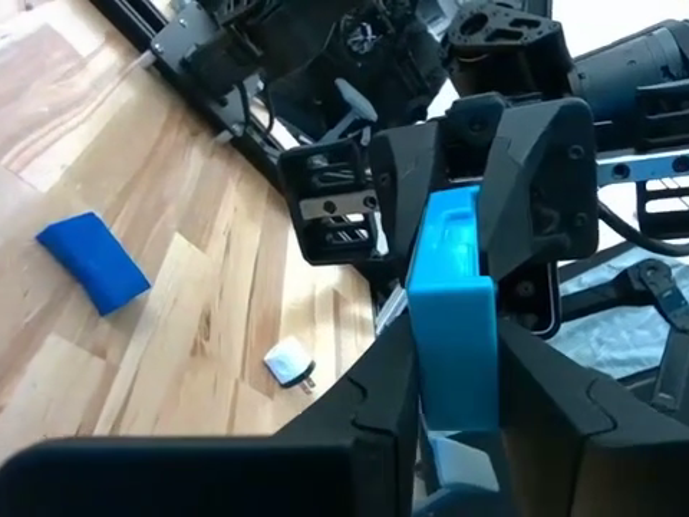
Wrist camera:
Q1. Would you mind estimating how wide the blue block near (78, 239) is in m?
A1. 0.033

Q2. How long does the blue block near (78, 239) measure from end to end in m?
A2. 0.061

